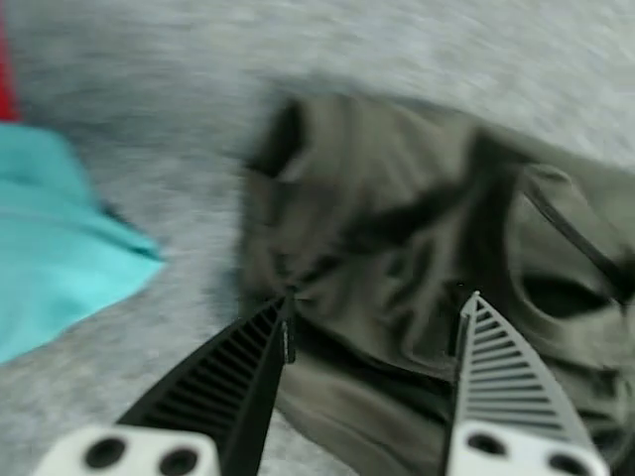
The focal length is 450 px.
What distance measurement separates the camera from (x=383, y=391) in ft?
0.564

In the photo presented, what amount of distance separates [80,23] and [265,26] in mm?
73

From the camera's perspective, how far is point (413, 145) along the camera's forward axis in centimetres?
17.5

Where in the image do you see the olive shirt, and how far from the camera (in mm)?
(417,219), 173 mm

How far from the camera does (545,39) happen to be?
0.175 meters

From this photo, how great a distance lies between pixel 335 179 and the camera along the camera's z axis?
0.175 metres

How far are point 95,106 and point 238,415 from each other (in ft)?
0.471

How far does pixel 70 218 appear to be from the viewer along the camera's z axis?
15.8 centimetres

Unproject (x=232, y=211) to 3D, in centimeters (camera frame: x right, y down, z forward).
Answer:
(-3.1, -0.9, 18.3)

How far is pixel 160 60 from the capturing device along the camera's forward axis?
0.594 feet

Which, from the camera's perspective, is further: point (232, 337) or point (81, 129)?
point (81, 129)

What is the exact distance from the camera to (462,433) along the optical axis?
75mm

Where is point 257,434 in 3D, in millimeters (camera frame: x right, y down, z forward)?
(-12, 44, 99)

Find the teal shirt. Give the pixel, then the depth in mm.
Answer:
(50, 249), 156 mm

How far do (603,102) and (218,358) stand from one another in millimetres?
178

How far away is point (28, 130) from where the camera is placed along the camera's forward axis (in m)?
0.159

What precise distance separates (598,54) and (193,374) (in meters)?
0.191

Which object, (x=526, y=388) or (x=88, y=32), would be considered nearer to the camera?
(x=526, y=388)

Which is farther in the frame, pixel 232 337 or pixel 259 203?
pixel 259 203
